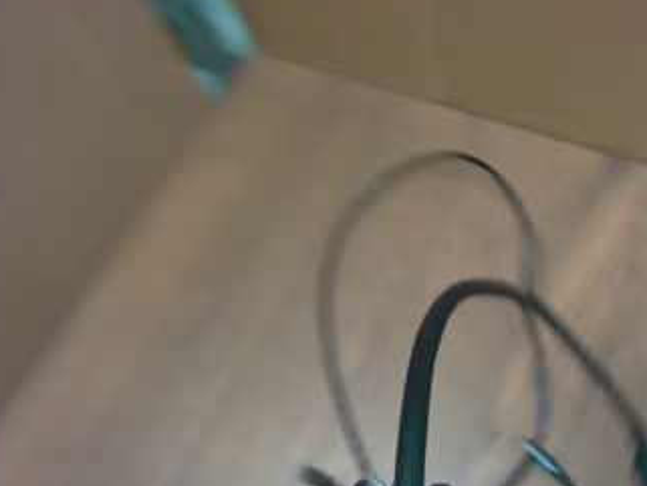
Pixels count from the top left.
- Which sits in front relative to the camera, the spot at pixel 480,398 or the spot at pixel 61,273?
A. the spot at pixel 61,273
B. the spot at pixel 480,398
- B. the spot at pixel 480,398
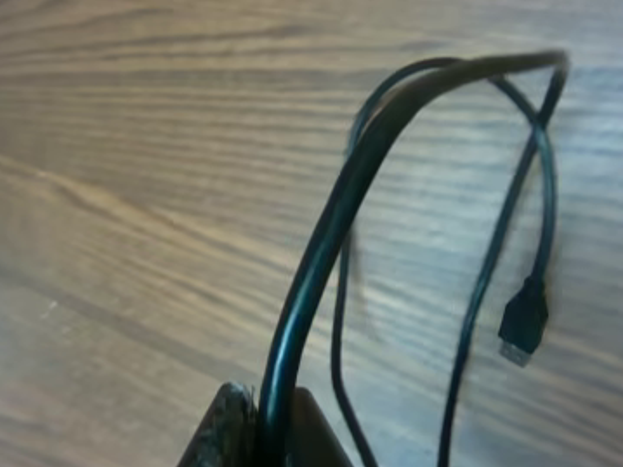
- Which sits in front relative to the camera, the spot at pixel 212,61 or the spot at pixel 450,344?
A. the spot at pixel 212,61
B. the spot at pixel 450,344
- B. the spot at pixel 450,344
